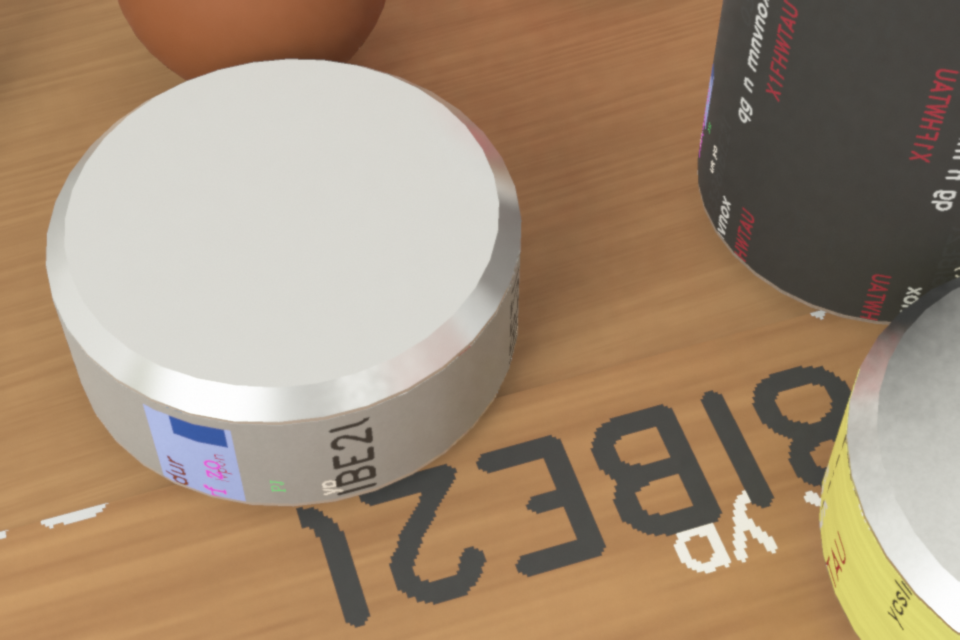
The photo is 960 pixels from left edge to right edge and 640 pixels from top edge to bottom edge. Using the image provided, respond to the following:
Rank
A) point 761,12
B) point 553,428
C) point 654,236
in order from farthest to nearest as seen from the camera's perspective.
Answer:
point 654,236, point 553,428, point 761,12

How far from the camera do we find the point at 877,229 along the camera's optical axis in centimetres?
28.9

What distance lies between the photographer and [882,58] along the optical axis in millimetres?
259

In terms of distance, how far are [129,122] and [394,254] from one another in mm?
60

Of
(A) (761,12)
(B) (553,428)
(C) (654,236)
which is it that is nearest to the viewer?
(A) (761,12)

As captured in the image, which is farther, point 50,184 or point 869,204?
point 50,184

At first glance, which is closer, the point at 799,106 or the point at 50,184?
the point at 799,106

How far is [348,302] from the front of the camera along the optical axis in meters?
0.273

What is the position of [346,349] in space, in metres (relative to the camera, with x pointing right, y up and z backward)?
(-0.022, -0.005, -0.267)

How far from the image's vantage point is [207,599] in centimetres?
27.8

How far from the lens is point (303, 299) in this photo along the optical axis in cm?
27.4

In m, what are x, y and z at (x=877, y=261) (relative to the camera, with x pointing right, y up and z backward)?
(0.073, 0.011, -0.296)

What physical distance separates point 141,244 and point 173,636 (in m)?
0.068

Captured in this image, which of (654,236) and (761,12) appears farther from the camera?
(654,236)

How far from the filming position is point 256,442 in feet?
0.881

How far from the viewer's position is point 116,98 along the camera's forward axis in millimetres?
354

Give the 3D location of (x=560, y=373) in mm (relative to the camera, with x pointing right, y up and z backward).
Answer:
(15, -10, -309)

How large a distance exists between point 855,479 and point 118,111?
182 millimetres

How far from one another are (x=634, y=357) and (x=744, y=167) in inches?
1.65

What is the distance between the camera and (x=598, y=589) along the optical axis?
0.918ft

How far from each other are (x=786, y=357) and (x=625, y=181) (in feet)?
0.179

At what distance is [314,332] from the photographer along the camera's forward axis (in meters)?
0.270

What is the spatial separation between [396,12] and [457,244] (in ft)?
0.352
